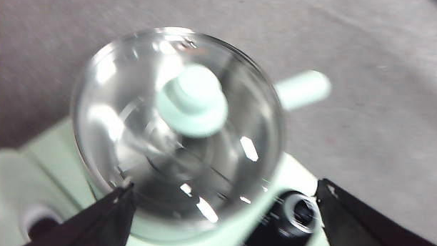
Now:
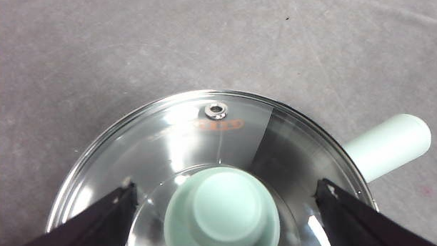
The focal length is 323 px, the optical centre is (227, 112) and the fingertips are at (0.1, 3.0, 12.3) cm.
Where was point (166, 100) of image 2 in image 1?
[156, 31]
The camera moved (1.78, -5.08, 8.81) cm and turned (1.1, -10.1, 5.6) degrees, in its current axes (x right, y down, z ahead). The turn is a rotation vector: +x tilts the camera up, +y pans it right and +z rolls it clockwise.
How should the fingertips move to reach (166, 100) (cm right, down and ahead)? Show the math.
In image 1: (156, 31)
Lens distortion: small
Corrected for the turn = (156, 31) rotated by (-1.1, 10.1, -5.6) degrees = (207, 44)
Disparity in y = 44 - 100 = -56 px
Pixels from centre = 44 - 112 = -68 px
Depth = (focal length × move down - pixels from centre × move ahead) / disparity = (323 × (-5.08) - (-68) × 8.81) / (-56) = (-1640.84 - (-599.08)) / (-56) = -1041.76 / (-56) = 18.6 cm
Right of the camera = (x - centre x) × depth / focal length = (166 - 227) × 18.6 / 323 = -3.5 cm
Down from the camera = (y - centre y) × depth / focal length = (100 - 112) × 18.6 / 323 = -0.7 cm
From the fingertips = (right, down, depth) - fingertips = (-3.5, -0.7, 18.6) - (0.1, 3.0, 12.3) = (-3.6, -3.7, 6.3) cm
Would the fingertips close on that exact spot? no
